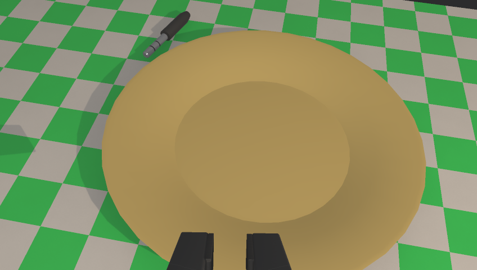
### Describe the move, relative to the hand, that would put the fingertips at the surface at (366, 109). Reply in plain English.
Relative to the jaws and in their own frame, the surface at (366, 109) is 10.1 centimetres to the right, 0.9 centimetres up and 18.0 centimetres forward.

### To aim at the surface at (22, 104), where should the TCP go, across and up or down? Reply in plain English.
Aiming the tool tip at the surface at (22, 104) without moving forward requires 16.2 centimetres to the left and 1.1 centimetres up.

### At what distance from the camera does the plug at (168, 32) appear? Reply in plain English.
The estimated depth of the plug at (168, 32) from the camera is 36.3 centimetres.

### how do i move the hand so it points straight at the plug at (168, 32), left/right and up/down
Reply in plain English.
In the plane perpendicular to the gripper's axis, the tool must move to align with the plug at (168, 32) by 5.6 centimetres to the left and 6.3 centimetres up.

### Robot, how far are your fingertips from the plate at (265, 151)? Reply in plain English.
The plate at (265, 151) lies roughly 15.7 centimetres from the fingertips.

